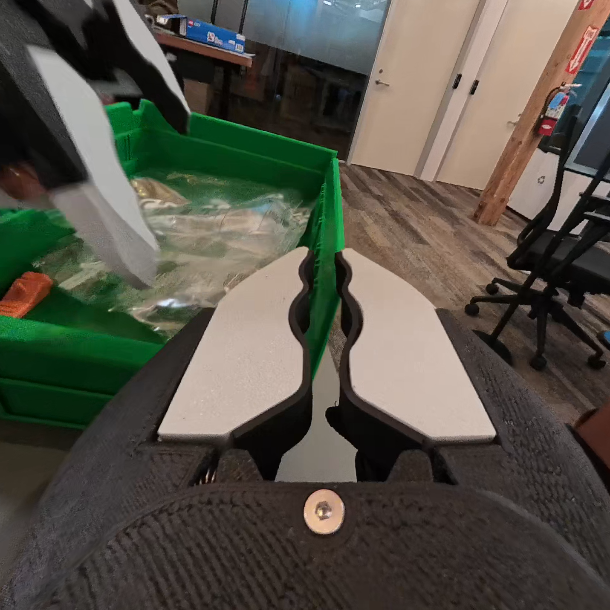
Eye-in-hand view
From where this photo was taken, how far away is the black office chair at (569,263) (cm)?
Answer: approx. 134.1 centimetres
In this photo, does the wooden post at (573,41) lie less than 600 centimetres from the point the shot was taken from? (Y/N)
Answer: Y
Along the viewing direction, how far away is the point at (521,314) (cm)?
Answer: approx. 192.5 centimetres
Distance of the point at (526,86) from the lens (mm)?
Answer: approx. 3673 millimetres
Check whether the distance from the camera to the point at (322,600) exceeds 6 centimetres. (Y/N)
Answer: N
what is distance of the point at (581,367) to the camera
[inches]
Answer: approx. 63.8 inches
